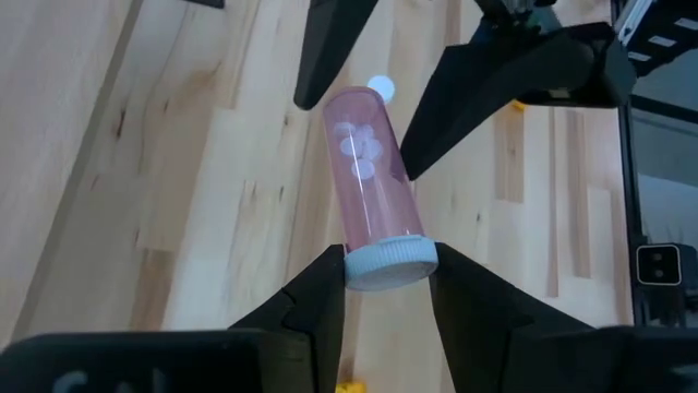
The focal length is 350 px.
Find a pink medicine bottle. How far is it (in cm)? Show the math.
Pixel: (371, 164)
Edges: (366, 87), (394, 287)
Span in the image = √((394 − 366)² + (287 − 87)²) = 202 px
Physical span ≈ 6.5 cm
Depth = focal length × physical span ÷ span in the image = 350 × 6.5 ÷ 202 = 11.3 cm
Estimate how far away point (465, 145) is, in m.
0.41
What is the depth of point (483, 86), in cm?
13.8
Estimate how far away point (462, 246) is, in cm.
38.4
